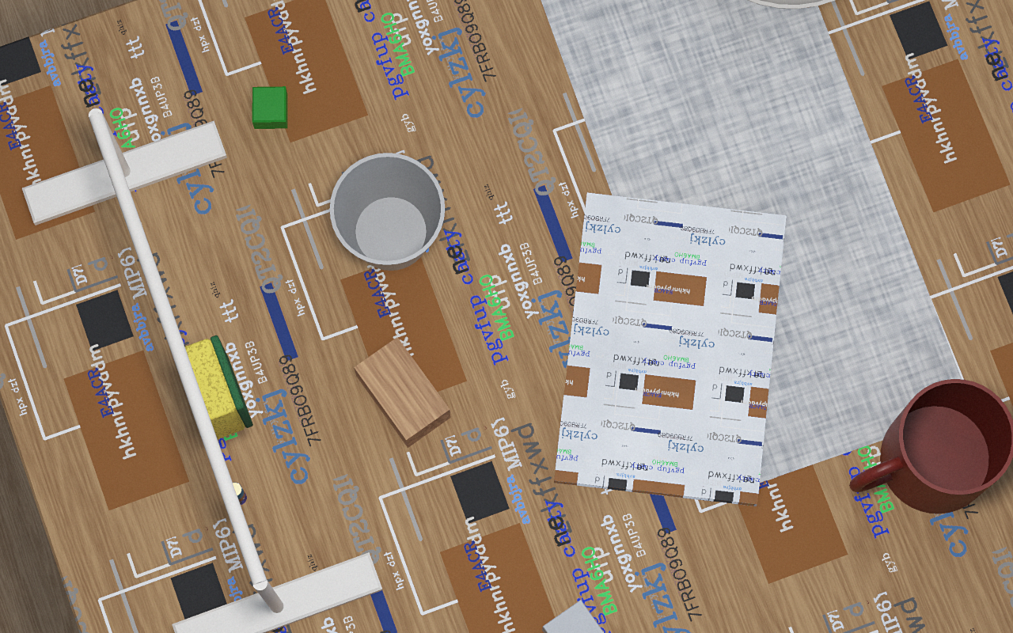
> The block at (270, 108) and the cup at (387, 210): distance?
About 12 centimeters.
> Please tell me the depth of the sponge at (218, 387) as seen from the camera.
About 208 centimeters.
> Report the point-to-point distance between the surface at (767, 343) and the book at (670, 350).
About 8 centimeters.
